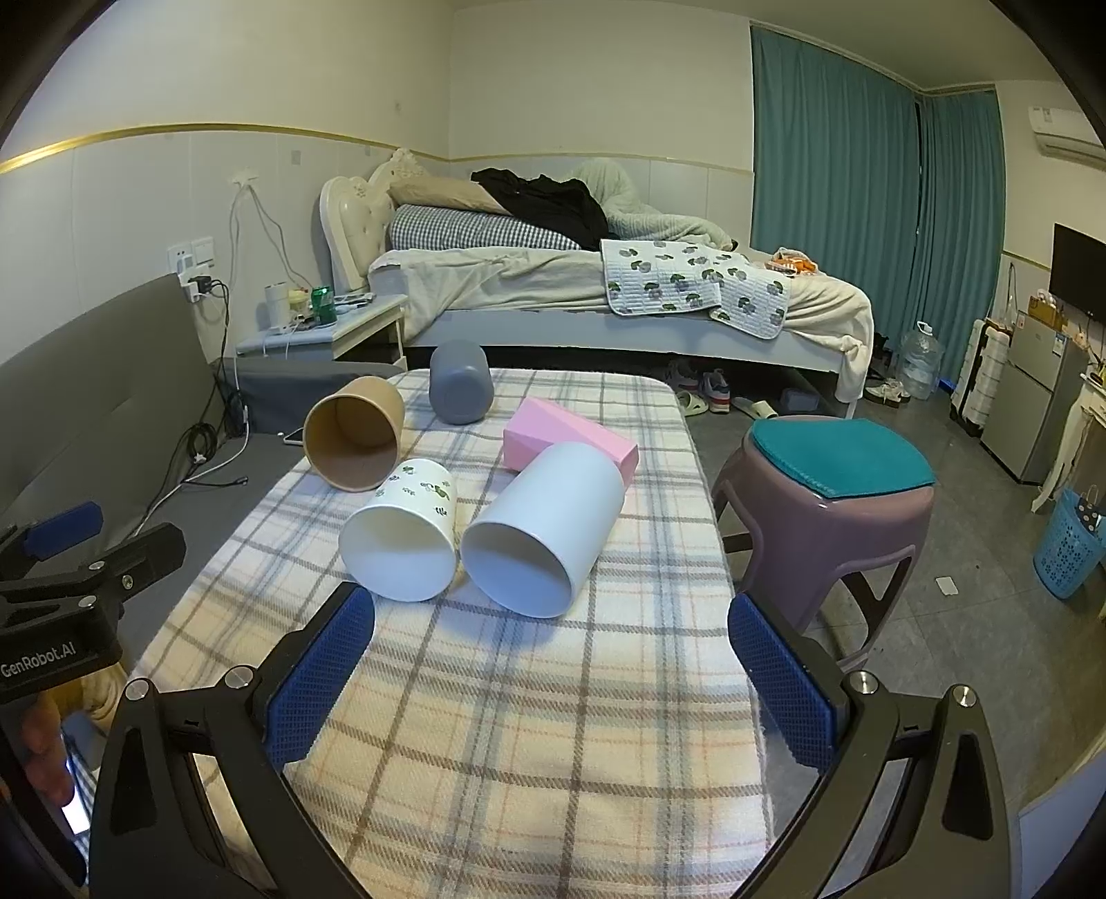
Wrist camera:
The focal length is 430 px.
If this photo were converted to a disparity image with closer points shown lighter, which would be lighter, the brown paper cup @ x=351, y=432 or the plain white cup @ x=397, y=548?
Answer: The plain white cup.
If the only one of the grey-blue cup @ x=462, y=391 and the plain white cup @ x=397, y=548 left unmoved is the one nearest the lens, is the plain white cup @ x=397, y=548 left unmoved?
Answer: Yes.
